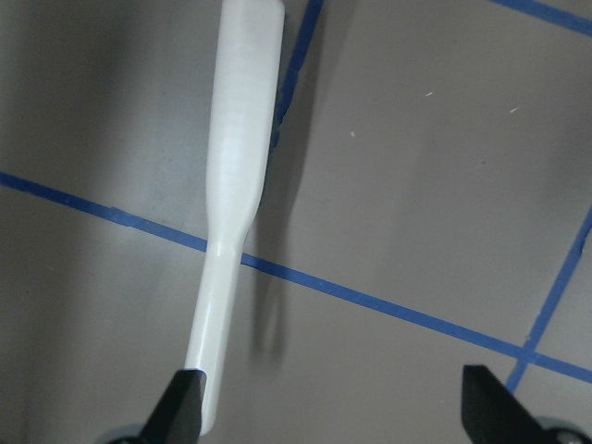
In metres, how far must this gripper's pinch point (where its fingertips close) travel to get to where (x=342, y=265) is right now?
0.178

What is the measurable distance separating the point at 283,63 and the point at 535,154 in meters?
0.194

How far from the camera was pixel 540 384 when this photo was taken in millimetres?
347

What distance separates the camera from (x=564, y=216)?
1.052ft

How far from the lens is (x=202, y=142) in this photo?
321 mm

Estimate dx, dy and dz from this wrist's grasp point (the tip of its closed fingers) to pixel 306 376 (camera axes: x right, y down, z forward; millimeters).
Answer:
(-5, 70, 195)

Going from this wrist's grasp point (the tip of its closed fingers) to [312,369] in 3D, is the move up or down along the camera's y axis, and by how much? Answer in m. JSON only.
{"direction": "down", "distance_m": 0.063}

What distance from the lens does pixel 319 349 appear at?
350 mm

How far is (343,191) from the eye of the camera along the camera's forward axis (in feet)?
1.064

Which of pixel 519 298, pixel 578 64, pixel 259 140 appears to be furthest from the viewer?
pixel 519 298

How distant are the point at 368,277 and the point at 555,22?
0.223m

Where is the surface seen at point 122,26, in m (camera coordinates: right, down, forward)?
(-0.126, -0.140, 0.307)

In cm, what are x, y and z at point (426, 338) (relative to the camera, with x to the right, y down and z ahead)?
(10.3, 9.3, 34.4)

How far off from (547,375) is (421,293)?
0.408ft

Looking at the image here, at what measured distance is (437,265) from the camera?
1.089ft

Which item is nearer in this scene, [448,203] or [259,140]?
[259,140]

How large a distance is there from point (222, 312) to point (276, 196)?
3.82 inches

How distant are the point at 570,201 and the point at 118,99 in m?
0.343

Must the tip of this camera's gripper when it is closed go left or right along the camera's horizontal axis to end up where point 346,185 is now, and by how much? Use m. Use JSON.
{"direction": "right", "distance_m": 0.025}

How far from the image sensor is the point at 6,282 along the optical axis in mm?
351

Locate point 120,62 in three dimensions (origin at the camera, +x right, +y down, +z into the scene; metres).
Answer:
(-0.129, -0.116, 0.313)

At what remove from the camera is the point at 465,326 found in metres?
0.341

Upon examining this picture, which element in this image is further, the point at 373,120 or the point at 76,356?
the point at 76,356

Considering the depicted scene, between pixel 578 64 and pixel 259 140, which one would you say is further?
pixel 578 64

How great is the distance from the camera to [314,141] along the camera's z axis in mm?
318

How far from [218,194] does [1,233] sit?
203mm

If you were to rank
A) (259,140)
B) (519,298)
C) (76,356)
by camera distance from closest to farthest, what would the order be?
(259,140), (519,298), (76,356)
